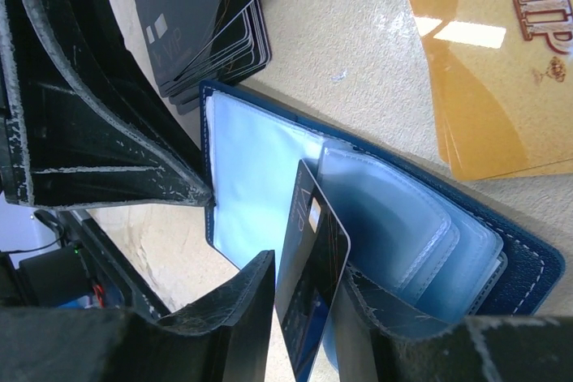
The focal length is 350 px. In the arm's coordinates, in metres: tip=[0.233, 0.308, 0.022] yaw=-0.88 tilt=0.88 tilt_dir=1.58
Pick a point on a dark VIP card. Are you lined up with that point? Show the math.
Dark VIP card: pixel (316, 239)
Spot straight below the gripper: (300, 261)
Offset right in the image ≈ 0.013 m
Offset up in the image ≈ 0.016 m
Image right, in the arm's axes = (cos(yaw), sin(yaw)) = (cos(-0.88), sin(-0.88)) = (0.637, -0.771)
Image up, in the arm's axes = (-sin(yaw), cos(yaw)) = (0.771, 0.637)
Move = offset right × image right + offset up × image up = 0.013 × (0.637, -0.771) + 0.016 × (0.771, 0.637) = (0.021, 0.000) m
New position = tip + move = (0.233, 0.308) + (0.021, 0.000) = (0.254, 0.308) m
Length of the move = √(0.021² + 0.000²) = 0.021 m
Lined up (within 0.02 m)? 0.021 ≥ 0.02, so no
